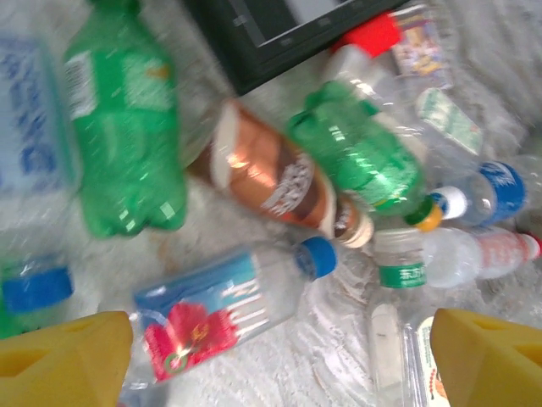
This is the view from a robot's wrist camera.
Are the fingers to the left of the red flower label @ (224,301)? -> no
The brown bottle @ (271,178) is the target. Which way does the green bottle @ (127,144) have to move in the image to reach it, right or left? -> right
To reach the red flower label @ (224,301) in this image, which way should the brown bottle @ (271,178) go vertically? -> down
